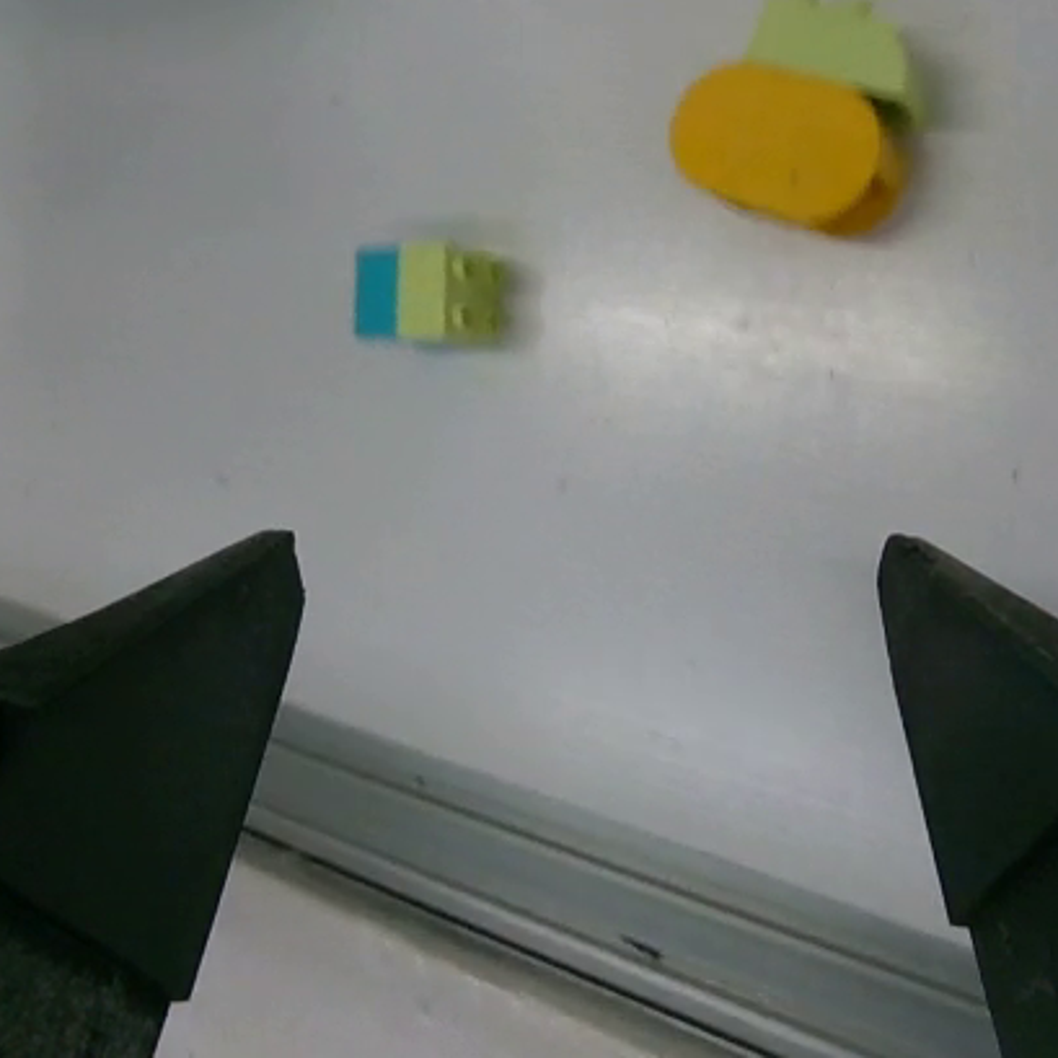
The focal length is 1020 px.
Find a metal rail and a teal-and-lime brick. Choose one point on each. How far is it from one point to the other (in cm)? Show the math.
Metal rail: at (554, 865), depth: about 35.1 cm
Teal-and-lime brick: at (428, 293), depth: about 33.6 cm
Offset across the image: about 20.0 cm
Depth offset = 35.1 - 33.6 = 1.5 cm
Straight-line distance = sqrt(offset across the image^2 + depth offset^2) = sqrt(20.0^2 + 1.5^2) = 20.1 cm
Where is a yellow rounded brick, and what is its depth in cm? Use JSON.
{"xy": [782, 151], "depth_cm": 28.0}
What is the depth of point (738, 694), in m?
0.319
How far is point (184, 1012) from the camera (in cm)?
42.3
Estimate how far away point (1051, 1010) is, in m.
0.089
